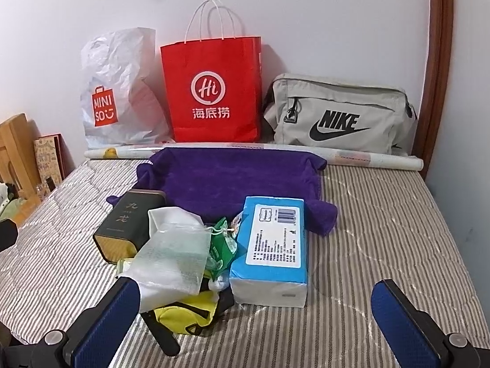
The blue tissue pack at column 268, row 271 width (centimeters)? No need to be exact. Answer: Just about 8 cm.
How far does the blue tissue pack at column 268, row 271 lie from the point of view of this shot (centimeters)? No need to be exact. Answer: It's roughly 30 cm from the lens.
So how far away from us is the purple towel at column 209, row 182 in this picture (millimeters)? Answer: Looks like 556 mm.
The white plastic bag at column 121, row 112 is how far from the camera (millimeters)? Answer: Close to 596 mm.
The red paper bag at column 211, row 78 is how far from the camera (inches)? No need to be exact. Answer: Around 23 in.
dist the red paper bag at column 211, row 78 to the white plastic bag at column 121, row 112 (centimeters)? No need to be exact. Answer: ~24 cm
